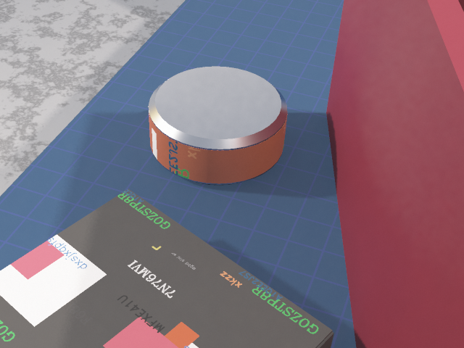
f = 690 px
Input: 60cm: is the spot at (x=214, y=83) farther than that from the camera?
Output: no
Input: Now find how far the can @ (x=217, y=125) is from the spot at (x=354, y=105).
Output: It comes to 8.1cm.
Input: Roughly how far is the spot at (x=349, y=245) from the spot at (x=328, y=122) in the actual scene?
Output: It's about 12.3cm.
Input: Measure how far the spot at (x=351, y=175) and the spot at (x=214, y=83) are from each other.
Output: About 11.6cm.
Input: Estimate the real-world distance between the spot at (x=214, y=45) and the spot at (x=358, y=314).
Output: Around 27.7cm.
